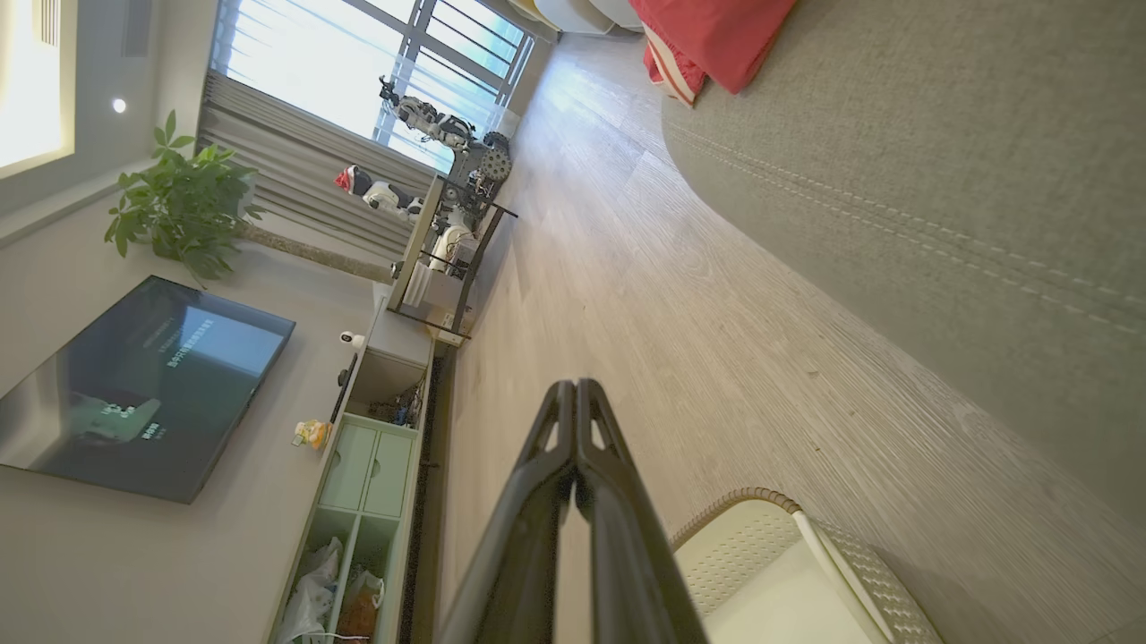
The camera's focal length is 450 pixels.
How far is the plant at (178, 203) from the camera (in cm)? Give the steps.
Actual span ≈ 74.4 cm
Edge pixels: (133, 173), (233, 241)
Span in the image = √((233 − 133)² + (241 − 173)²) = 121 px
Distance from the camera = focal length × actual span / span in the image = 450 × 74.4 / 121 = 276.7 cm
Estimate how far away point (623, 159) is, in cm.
136.2
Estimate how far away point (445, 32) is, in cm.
332.7
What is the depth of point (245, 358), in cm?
227.5
